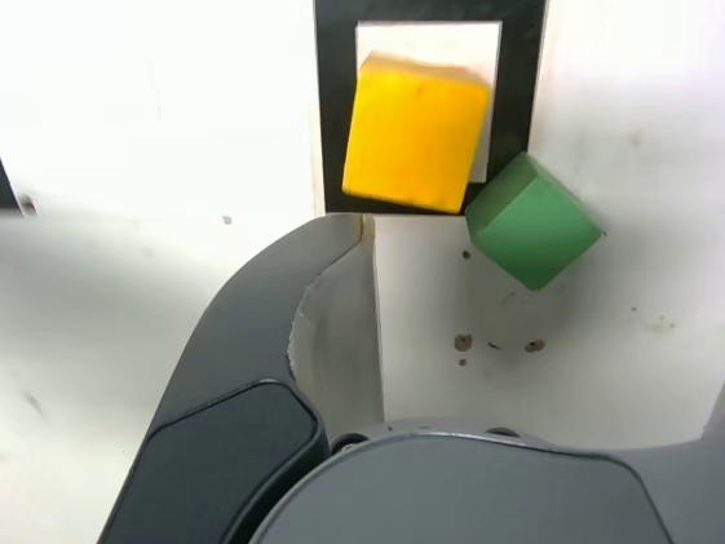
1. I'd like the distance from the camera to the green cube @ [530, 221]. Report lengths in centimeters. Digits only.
20.7
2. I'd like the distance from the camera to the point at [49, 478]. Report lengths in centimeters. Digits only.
38.5
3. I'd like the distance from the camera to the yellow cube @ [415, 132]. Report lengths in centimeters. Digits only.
15.5
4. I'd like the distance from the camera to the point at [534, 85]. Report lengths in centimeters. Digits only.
22.1
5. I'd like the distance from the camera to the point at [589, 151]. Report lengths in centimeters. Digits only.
23.3
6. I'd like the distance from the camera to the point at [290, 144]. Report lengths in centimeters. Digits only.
24.4
